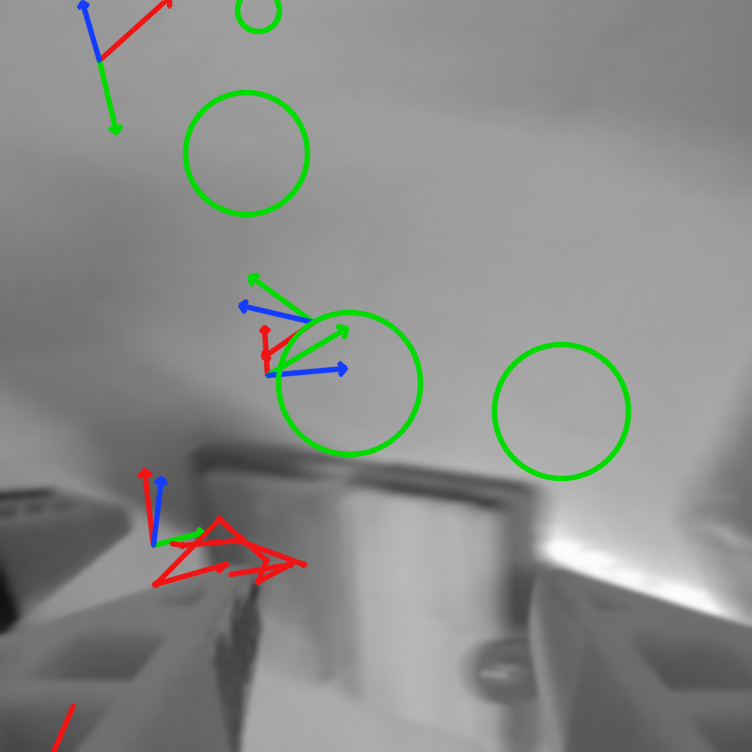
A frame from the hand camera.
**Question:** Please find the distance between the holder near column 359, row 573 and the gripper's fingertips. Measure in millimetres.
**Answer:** Around 153 millimeters, I'd say.

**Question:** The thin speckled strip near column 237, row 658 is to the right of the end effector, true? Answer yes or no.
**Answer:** no

